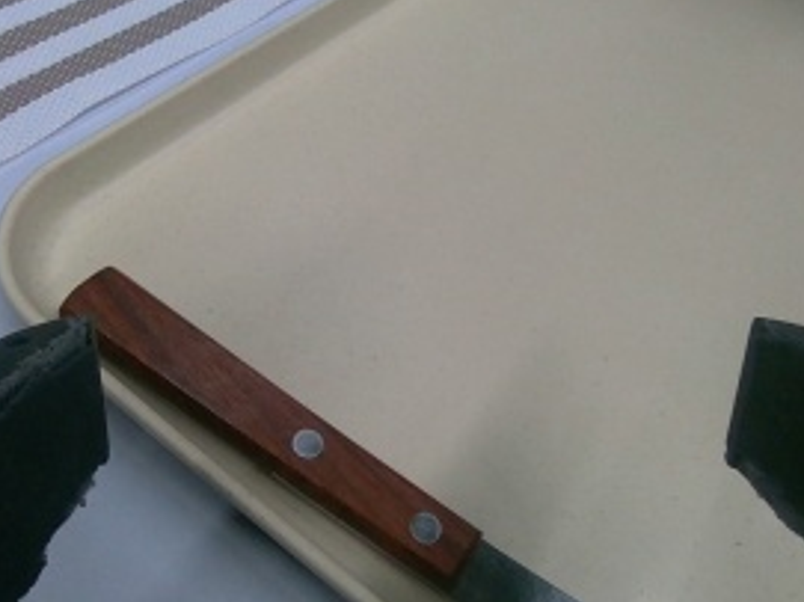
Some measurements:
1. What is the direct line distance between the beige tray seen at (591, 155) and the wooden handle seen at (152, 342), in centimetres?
14.9 centimetres.
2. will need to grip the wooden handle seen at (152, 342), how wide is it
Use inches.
0.5 inches.
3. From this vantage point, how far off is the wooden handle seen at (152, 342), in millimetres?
135 millimetres.
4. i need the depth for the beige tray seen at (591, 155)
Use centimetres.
20.7 centimetres.
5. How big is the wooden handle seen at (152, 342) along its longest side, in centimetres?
9.7 centimetres.
